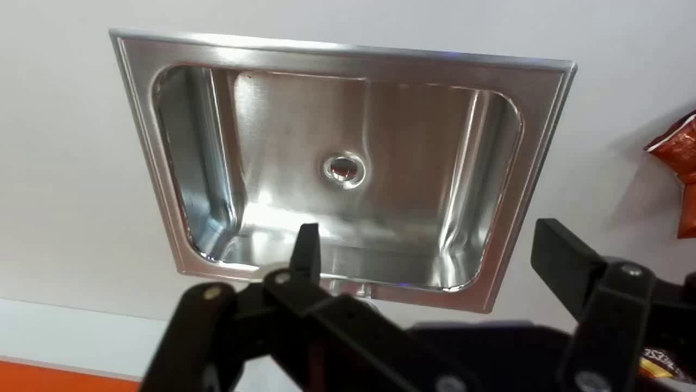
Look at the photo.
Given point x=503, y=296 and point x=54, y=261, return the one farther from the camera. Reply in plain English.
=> Point x=54, y=261 is the more distant one.
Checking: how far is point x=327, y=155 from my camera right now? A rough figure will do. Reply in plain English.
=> About 59 cm from the camera.
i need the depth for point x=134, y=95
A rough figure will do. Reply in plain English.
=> It's 47 cm away.
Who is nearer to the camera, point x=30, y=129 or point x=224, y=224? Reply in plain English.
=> Point x=30, y=129.
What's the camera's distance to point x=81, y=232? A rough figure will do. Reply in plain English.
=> 61 cm.
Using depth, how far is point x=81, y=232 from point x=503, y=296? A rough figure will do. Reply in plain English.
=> It comes to 64 cm.
